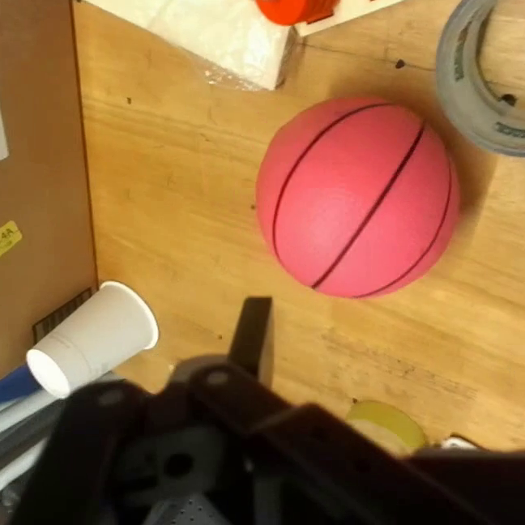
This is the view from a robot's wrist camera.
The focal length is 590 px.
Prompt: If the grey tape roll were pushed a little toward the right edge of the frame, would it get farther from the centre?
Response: Yes.

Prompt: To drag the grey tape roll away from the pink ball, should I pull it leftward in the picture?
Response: No.

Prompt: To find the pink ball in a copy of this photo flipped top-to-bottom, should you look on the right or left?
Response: Right.

